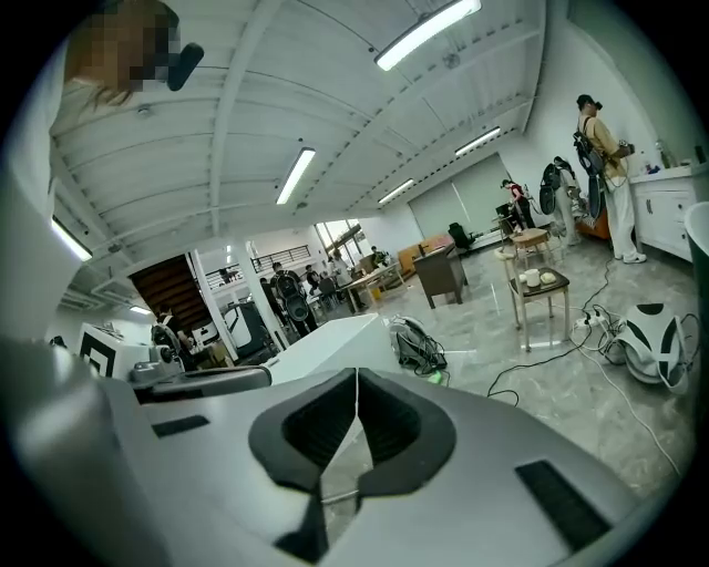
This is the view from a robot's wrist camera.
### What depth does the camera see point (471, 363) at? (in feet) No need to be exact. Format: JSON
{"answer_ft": 3}

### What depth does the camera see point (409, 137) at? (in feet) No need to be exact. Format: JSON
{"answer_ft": 8}

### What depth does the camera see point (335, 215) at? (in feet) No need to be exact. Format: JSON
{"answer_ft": 15}

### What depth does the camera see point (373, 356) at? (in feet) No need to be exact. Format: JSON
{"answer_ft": 4}

